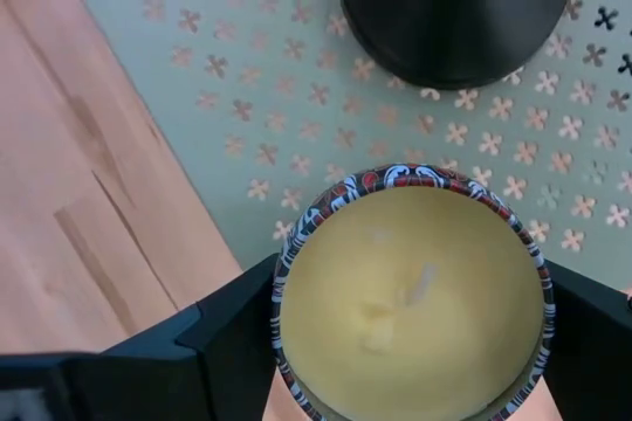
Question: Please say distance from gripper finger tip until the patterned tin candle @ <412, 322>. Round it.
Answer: around 2 cm

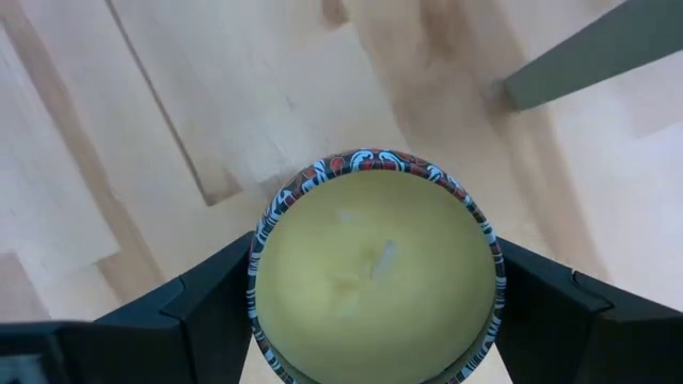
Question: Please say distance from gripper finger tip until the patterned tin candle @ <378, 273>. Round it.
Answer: around 2 cm

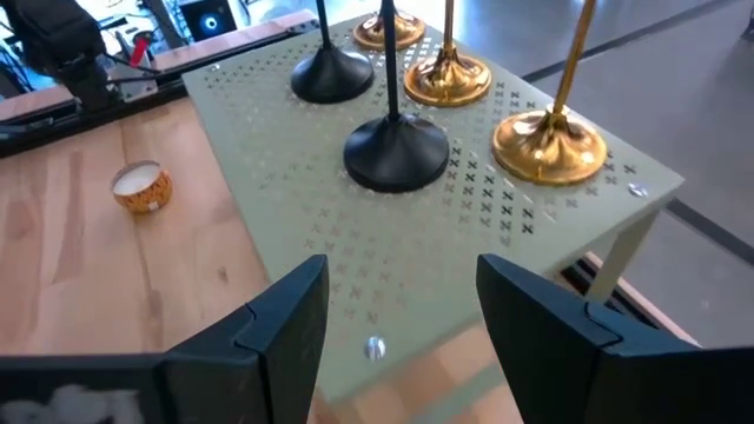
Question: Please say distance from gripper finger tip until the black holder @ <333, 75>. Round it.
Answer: around 23 cm

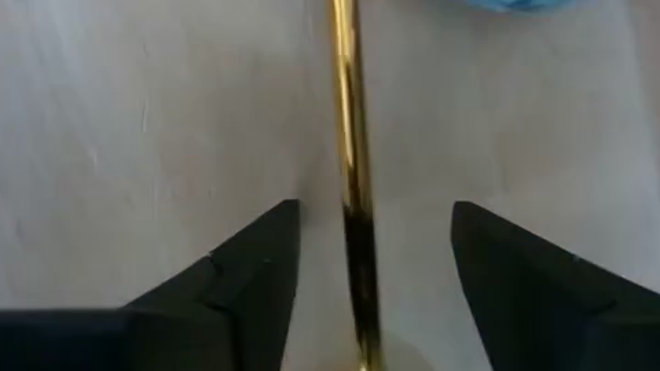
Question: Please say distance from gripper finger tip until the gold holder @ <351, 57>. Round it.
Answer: around 4 cm

